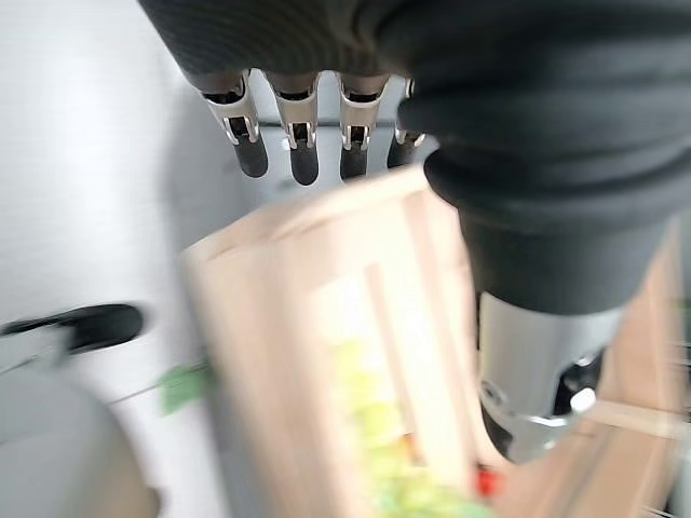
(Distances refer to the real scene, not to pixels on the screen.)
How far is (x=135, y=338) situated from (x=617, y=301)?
0.67 m

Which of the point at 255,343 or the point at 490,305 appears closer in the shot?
the point at 490,305

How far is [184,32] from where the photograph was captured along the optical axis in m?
0.07

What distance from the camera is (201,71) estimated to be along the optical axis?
3.38 inches

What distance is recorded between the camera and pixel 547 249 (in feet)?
0.20

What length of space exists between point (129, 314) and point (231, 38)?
0.62 metres

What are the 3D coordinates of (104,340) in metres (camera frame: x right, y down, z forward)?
(-0.407, 0.102, 0.554)

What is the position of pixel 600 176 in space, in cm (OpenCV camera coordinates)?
(3.8, -1.6, 5.2)

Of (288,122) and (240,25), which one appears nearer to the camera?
(240,25)

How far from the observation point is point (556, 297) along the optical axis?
6.4 cm

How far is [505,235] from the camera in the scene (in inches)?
2.51

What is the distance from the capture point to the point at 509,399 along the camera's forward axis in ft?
0.27

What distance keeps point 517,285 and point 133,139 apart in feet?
2.25

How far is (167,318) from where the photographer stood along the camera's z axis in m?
0.60

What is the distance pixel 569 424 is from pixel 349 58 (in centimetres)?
9.8

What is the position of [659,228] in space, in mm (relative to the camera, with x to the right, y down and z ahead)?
(50, -8, 56)

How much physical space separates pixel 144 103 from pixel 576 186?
0.71 meters

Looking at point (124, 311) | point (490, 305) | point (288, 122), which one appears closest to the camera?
point (490, 305)

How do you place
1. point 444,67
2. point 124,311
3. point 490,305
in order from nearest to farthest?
point 444,67
point 490,305
point 124,311

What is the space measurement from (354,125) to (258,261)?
0.08 m

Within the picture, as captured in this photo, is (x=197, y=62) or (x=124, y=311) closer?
(x=197, y=62)

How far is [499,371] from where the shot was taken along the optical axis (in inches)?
3.21

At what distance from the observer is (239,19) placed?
0.07m
